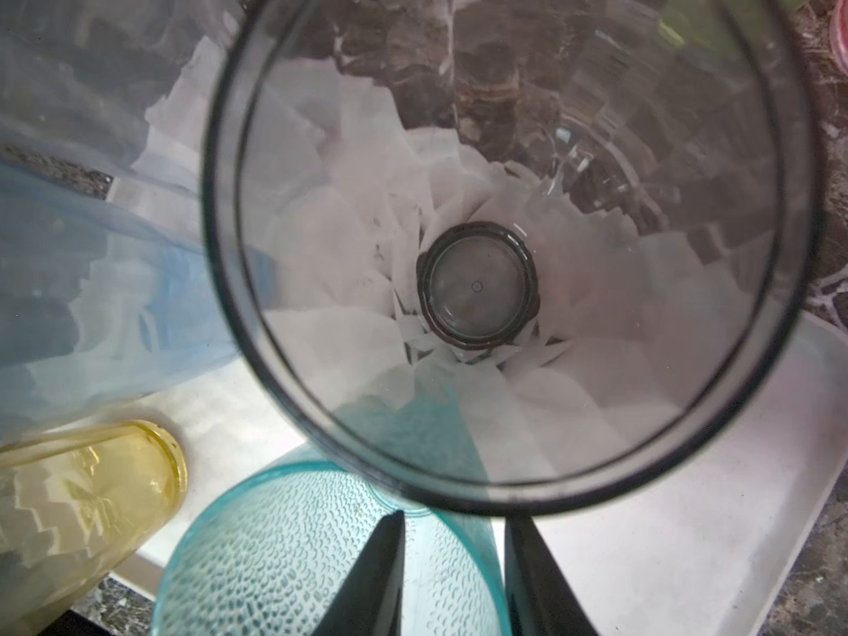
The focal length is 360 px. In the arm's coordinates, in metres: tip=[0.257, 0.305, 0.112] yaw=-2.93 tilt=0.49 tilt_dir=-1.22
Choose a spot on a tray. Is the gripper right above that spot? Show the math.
Tray: pixel (691, 495)
Where the gripper would land: (461, 435)
Offset right in the picture: about 0.119 m
Offset up in the picture: about -0.029 m
Picture right, in the arm's axes = (cos(yaw), sin(yaw)) = (cos(-2.93), sin(-2.93)) = (-0.978, -0.210)
Picture up, in the arm's axes = (-sin(yaw), cos(yaw)) = (0.210, -0.978)
Move = offset right * picture right + offset up * picture up = 0.119 * (-0.978, -0.210) + (-0.029) * (0.210, -0.978) = (-0.122, 0.003) m
Target = tip + move = (0.257, 0.305) + (-0.122, 0.003) = (0.135, 0.308) m
Distance to move = sqrt((-0.122)^2 + 0.003^2) = 0.122 m
Lined up (within 0.02 m)? 0.122 >= 0.02, so no
